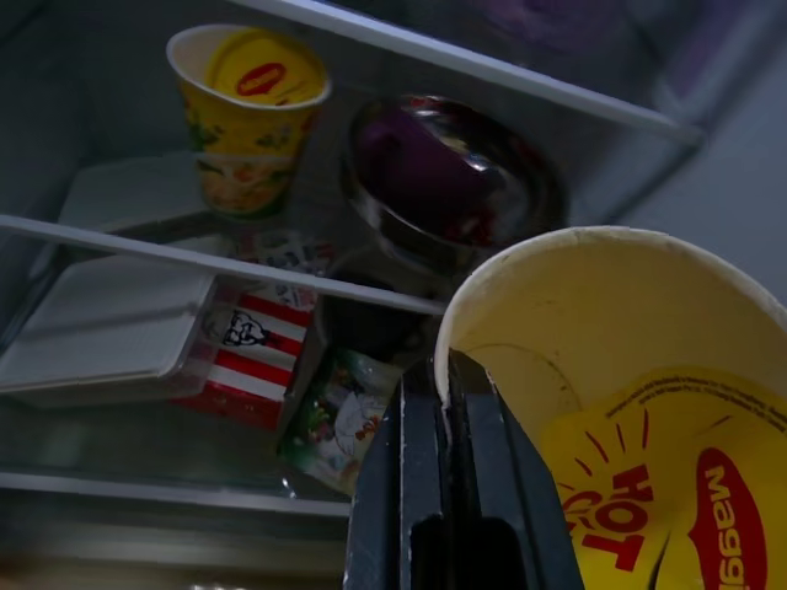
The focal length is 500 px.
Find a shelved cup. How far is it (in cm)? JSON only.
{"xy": [250, 116], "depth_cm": 31.3}
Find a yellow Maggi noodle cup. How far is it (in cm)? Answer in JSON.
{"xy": [615, 405], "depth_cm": 14.4}
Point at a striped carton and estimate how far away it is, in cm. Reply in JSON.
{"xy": [252, 349], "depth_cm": 50.8}
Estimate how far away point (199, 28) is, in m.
0.33
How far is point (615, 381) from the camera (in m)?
0.14
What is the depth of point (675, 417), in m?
0.13
